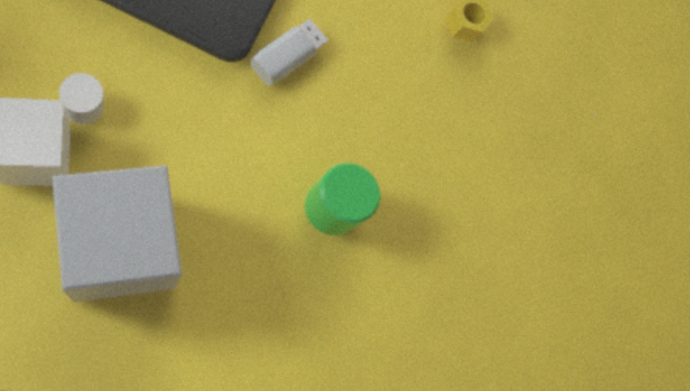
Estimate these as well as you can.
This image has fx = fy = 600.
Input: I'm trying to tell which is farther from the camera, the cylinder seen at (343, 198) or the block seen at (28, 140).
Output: The more distant is the cylinder.
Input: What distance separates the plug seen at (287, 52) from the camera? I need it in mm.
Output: 290 mm or so.
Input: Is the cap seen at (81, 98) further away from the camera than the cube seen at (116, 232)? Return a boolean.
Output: true
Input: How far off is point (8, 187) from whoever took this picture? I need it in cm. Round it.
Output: Around 24 cm.
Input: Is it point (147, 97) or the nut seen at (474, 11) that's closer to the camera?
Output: Pretty sure it's point (147, 97).
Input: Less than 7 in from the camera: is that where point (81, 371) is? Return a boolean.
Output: false
